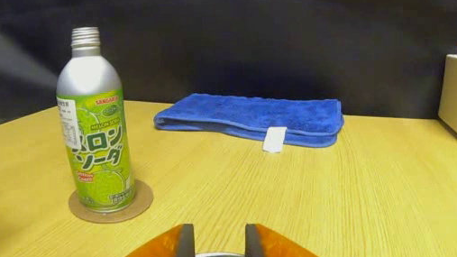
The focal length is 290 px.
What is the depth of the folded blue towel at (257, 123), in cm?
58.5
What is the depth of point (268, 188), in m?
0.34
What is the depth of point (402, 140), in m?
0.47
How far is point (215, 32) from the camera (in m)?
0.63
